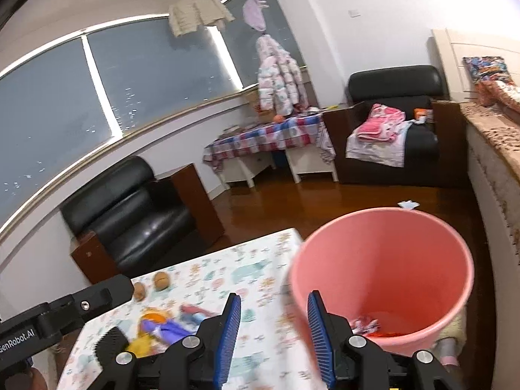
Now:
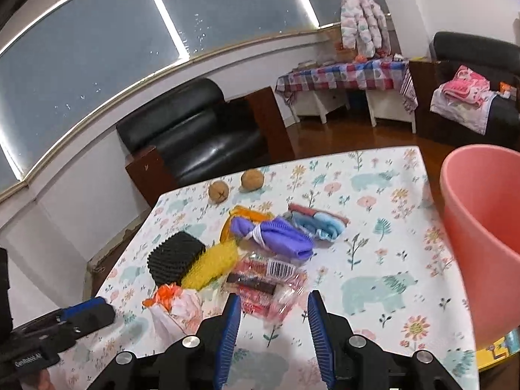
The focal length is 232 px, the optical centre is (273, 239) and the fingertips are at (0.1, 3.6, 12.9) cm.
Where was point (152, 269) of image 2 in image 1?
[99, 357]
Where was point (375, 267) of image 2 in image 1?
[239, 350]
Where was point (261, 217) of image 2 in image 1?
[161, 318]
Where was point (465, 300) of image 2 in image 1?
[304, 371]
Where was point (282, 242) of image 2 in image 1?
[173, 337]
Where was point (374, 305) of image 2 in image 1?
[235, 379]
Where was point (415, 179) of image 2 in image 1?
[280, 266]
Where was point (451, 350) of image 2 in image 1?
out of view
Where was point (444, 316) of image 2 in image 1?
[283, 385]
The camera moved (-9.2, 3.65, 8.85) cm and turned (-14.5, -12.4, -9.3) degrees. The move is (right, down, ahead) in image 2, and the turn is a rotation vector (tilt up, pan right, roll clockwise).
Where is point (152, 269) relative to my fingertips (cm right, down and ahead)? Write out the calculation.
In image 1: (99, 357)
Lens distortion: too large to triangulate
Depth by eye ~ 28.2 cm
Right of the camera ~ -16.5 cm
Down from the camera ~ 4.1 cm
From the fingertips = (right, down, depth) - fingertips = (-16.5, 4.1, 28.2) - (0.1, 3.6, 12.9) = (-16.6, 0.5, 15.3) cm
Between the fingers? no
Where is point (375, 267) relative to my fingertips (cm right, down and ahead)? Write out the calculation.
In image 1: (239, 350)
Lens distortion: too large to triangulate
Depth by eye ~ 19.4 cm
Right of the camera ~ 9.2 cm
Down from the camera ~ 2.6 cm
From the fingertips = (right, down, depth) - fingertips = (9.2, 2.6, 19.4) - (0.1, 3.6, 12.9) = (9.1, -1.0, 6.5) cm
Between the fingers? no
